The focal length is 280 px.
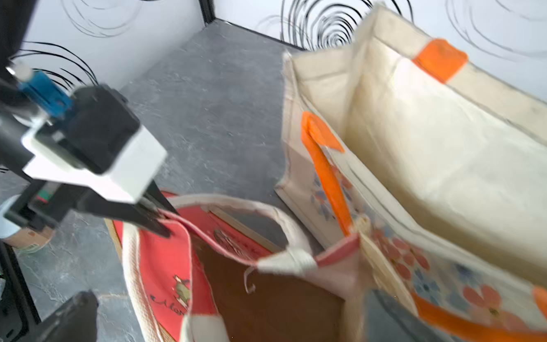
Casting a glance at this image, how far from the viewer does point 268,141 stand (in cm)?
53.5

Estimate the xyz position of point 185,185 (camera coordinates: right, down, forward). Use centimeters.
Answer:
(-16.3, 2.4, 49.0)

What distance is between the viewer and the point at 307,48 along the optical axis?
713mm

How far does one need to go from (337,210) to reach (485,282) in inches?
4.87

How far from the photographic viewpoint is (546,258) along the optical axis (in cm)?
27.4

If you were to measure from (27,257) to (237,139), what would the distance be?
1.370ft

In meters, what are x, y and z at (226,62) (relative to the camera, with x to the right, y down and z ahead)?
(-0.123, -0.259, 0.676)

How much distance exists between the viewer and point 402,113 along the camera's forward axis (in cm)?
32.6

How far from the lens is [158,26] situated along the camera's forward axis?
2.376 ft

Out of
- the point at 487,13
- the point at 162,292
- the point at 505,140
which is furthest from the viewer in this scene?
the point at 487,13

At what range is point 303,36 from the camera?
698 millimetres

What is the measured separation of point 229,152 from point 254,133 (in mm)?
64

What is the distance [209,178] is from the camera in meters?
0.496

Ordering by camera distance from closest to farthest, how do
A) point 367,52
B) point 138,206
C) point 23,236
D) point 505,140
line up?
point 138,206 → point 505,140 → point 367,52 → point 23,236

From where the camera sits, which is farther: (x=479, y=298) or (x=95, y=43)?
(x=95, y=43)

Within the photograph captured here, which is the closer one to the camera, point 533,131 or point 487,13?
point 533,131

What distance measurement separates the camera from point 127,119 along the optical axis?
0.118 m

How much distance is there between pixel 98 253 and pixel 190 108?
0.325 m

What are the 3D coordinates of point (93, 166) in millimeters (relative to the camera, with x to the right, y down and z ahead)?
(-77, -2, 108)

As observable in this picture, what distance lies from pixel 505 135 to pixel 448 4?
0.308m

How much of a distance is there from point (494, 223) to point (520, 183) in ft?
0.129

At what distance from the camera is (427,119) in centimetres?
31.8

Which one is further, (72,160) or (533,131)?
(533,131)
